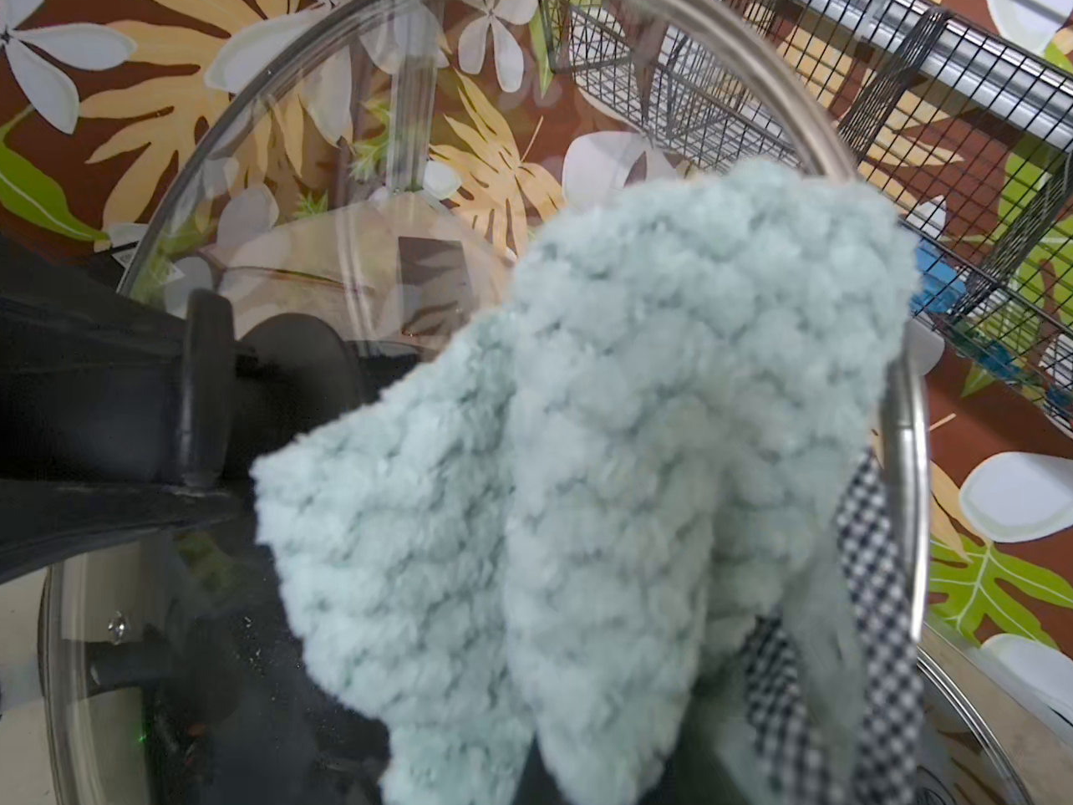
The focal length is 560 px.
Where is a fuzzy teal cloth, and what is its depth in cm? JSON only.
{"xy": [626, 419], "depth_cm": 6.8}
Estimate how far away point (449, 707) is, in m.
0.09
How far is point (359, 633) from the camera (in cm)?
8.3
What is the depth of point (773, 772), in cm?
6.8
